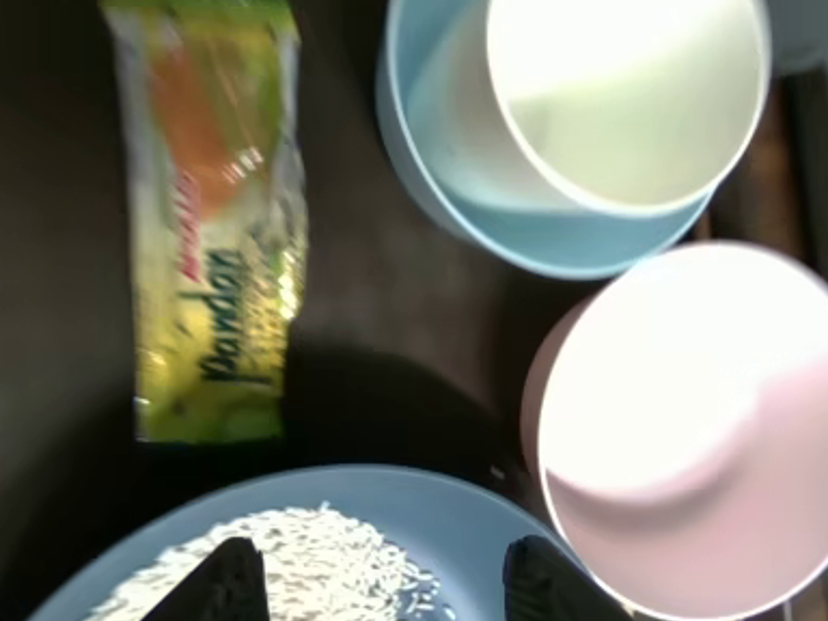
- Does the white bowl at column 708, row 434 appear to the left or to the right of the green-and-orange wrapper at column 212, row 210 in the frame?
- right
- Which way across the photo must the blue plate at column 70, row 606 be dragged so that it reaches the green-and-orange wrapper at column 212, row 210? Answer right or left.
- right
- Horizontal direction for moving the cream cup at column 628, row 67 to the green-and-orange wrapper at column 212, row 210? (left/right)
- left
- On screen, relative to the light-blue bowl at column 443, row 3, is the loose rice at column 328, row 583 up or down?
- down
